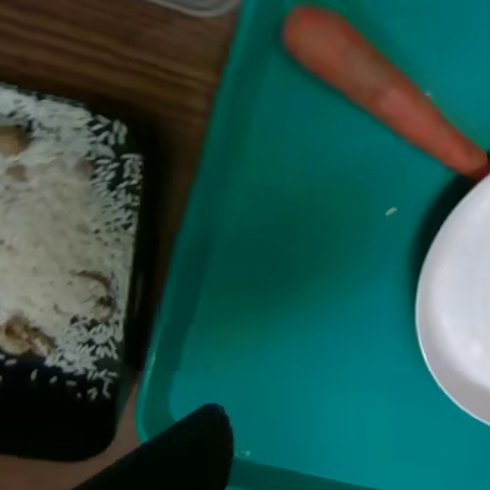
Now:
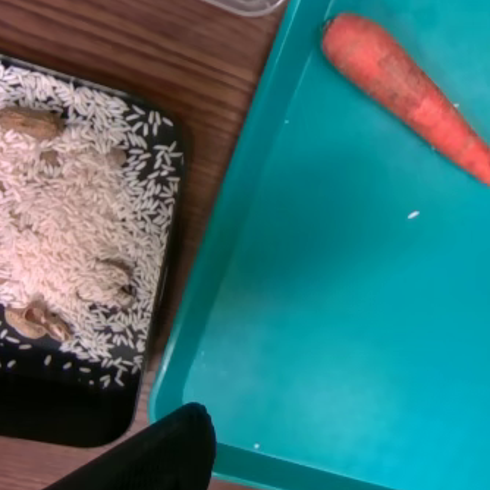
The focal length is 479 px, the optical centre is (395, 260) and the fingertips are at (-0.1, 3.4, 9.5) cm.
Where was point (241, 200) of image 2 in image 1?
[211, 204]
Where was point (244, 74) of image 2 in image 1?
[205, 75]
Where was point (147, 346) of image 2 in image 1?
[124, 359]
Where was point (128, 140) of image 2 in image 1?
[94, 150]
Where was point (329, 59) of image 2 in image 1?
[290, 54]
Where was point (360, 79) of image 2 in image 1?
[323, 73]
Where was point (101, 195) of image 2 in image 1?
[72, 208]
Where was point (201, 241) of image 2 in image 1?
[174, 248]
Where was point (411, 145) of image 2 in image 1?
[382, 137]
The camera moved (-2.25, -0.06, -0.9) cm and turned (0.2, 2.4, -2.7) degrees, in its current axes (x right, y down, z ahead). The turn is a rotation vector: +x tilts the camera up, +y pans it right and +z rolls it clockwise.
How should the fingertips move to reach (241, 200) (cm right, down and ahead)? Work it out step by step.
Match in image 1: (211, 204)
Lens distortion: small
With the camera's turn undone = (211, 204) rotated by (-0.2, -2.4, 2.7) degrees = (191, 196)
Parallax in x = 191 - 241 = -50 px
Pixels from centre = 191 - 395 = -204 px
Depth = (focal length · move right - pixels from centre · move ahead) / parallax = (479 · (-2.25) - (-204) · (-0.9)) / (-50) = (-1077.75 - 183.6) / (-50) = -1261.35 / (-50) = 25.2 cm
Right of the camera = (x - centre x) · depth / focal length = (241 - 395) · 25.2 / 479 = -8.1 cm
Down from the camera = (y - centre y) · depth / focal length = (200 - 260) · 25.2 / 479 = -3.2 cm
From the fingertips = (right, down, depth) - fingertips = (-8.1, -3.2, 25.2) - (-0.1, 3.4, 9.5) = (-8.0, -6.6, 15.7) cm
Between the fingers? no
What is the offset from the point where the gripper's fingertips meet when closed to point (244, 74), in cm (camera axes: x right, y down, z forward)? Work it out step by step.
Match in image 1: (205, 75)
Lens distortion: small
With the camera's turn undone = (205, 75) rotated by (-0.2, -2.4, 2.7) degrees = (191, 64)
Parallax in x = 191 - 244 = -53 px
Pixels from centre = 191 - 395 = -204 px
Depth = (focal length · move right - pixels from centre · move ahead) / parallax = (479 · (-2.25) - (-204) · (-0.9)) / (-53) = (-1077.75 - 183.6) / (-53) = -1261.35 / (-53) = 23.8 cm
Right of the camera ≈ -7.6 cm
Down from the camera ≈ -9.4 cm
From the fingertips = (right, down, depth) - fingertips = (-7.6, -9.4, 23.8) - (-0.1, 3.4, 9.5) = (-7.5, -12.8, 14.3) cm
Between the fingers? no
